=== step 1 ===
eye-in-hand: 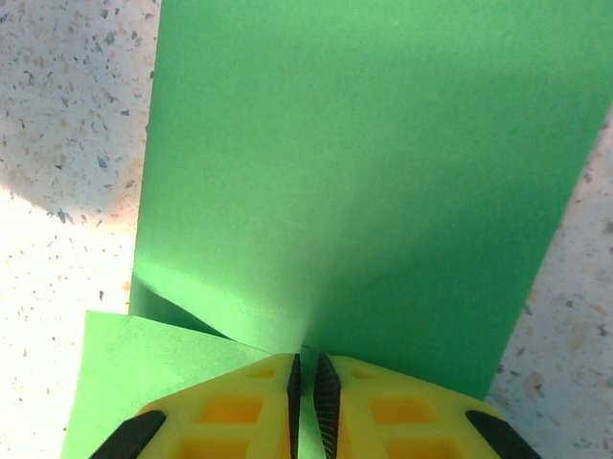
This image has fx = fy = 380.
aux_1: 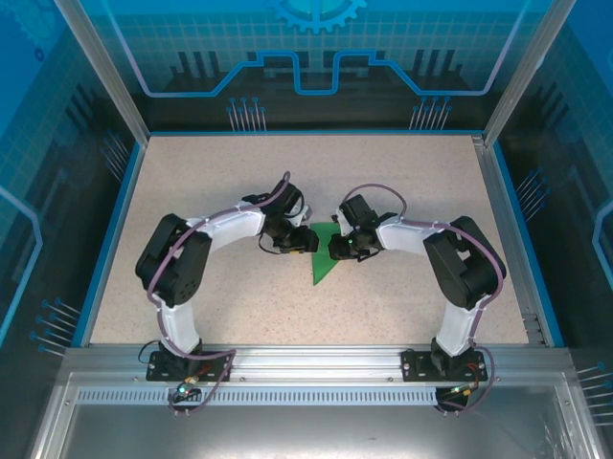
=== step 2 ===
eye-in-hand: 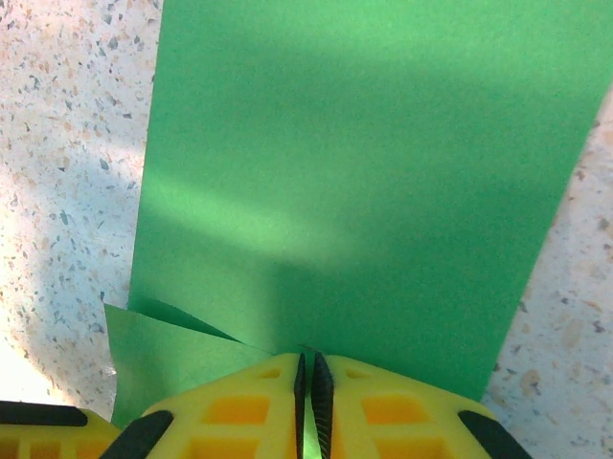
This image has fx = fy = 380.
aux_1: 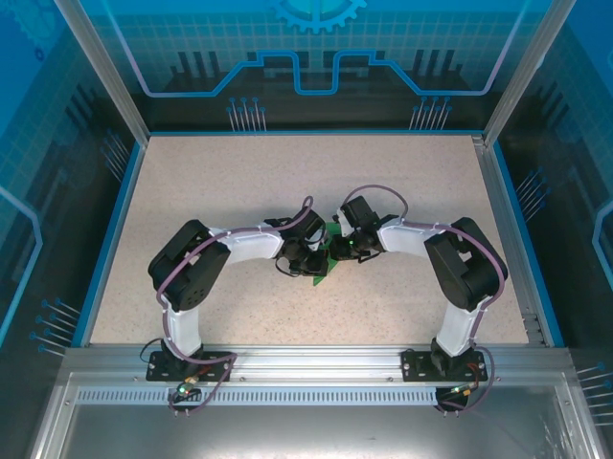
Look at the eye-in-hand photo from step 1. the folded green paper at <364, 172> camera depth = 0.082m
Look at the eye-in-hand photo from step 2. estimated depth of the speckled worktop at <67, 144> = 0.120m
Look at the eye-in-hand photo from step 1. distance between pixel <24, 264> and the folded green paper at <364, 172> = 0.129m
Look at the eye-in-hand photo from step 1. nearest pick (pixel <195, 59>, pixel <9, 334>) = pixel <195, 59>
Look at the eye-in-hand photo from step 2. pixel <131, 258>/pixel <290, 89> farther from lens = pixel <131, 258>
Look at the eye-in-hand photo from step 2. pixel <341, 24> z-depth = 0.081m
